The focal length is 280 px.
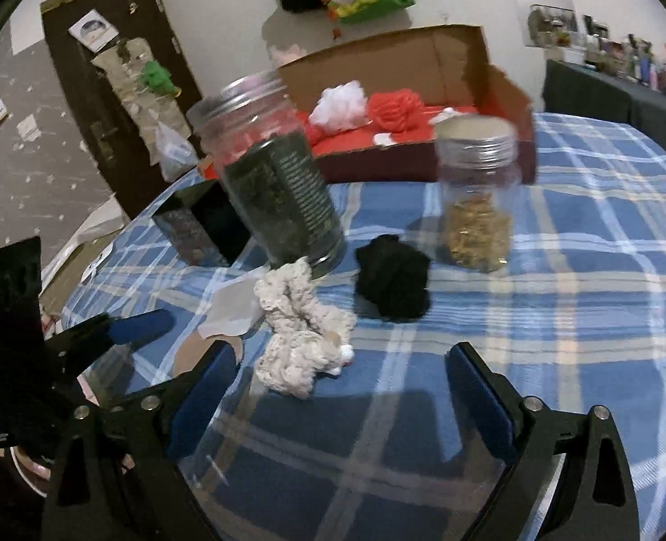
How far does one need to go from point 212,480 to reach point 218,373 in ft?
0.222

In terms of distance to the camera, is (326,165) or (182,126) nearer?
(326,165)

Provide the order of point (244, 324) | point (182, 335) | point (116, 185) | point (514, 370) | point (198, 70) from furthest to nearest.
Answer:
point (198, 70)
point (116, 185)
point (182, 335)
point (244, 324)
point (514, 370)

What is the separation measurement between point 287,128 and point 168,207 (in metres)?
0.140

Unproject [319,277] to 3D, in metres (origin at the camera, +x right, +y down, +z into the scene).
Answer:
(-0.009, 0.004, 0.179)

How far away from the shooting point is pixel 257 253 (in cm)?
22.4

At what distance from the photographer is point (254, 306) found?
167 millimetres

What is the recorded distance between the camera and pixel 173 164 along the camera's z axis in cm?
114.7

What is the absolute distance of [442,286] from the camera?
140 mm

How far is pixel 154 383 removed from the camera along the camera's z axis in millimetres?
155

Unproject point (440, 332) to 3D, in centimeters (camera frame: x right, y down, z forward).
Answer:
(5.1, 3.0, 12.5)

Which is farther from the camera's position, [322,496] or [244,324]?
[244,324]

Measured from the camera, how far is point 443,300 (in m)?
0.135

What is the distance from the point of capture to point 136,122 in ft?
3.173

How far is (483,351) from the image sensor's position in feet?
0.357

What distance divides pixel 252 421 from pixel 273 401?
0.051 ft

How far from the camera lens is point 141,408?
0.198ft

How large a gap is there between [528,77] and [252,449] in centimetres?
139.9

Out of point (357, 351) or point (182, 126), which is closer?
point (357, 351)

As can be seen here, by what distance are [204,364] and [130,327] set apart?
127mm

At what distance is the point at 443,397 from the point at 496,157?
0.105 m

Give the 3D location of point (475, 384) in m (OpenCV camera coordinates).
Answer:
(0.049, 0.040, 0.082)

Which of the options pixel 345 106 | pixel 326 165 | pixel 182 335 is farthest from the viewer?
pixel 345 106
